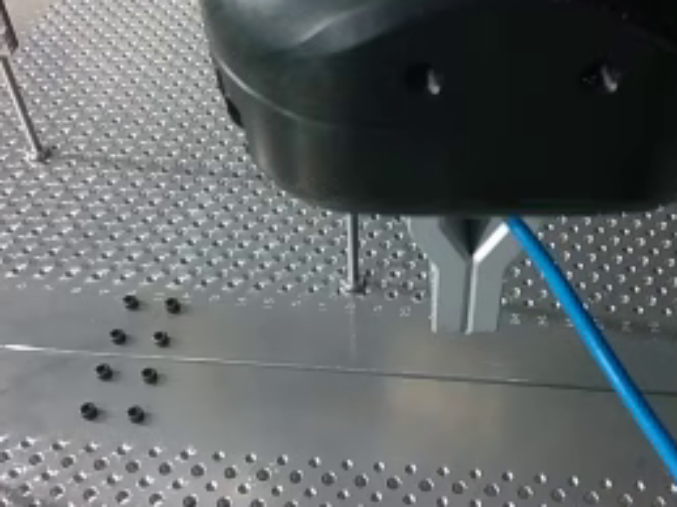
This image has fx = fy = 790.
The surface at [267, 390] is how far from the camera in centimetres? 53.2
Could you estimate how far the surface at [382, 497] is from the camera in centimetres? 47.6
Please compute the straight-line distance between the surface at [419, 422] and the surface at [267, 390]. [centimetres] 10.3
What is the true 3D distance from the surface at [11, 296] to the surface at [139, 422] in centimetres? 15.3
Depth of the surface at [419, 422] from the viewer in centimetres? 51.1
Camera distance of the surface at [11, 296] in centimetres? 59.5
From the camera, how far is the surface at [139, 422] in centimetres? 51.9
